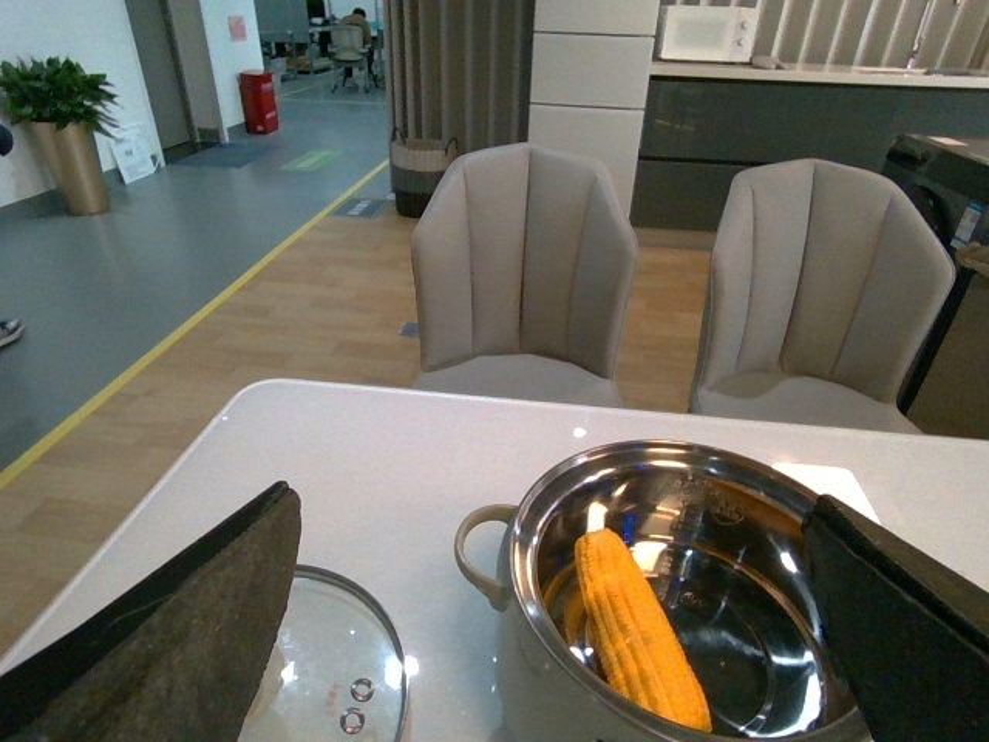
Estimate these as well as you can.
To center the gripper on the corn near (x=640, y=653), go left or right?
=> right
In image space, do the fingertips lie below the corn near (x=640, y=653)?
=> no
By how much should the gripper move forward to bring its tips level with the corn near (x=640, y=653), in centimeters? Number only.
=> 15.9
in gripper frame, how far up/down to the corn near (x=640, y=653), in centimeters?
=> down: 25.5
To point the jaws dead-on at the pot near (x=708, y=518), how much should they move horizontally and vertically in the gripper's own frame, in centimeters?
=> right: 15.5, down: 25.4
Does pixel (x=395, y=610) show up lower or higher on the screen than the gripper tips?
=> lower
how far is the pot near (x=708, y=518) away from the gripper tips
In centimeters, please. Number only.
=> 40.4
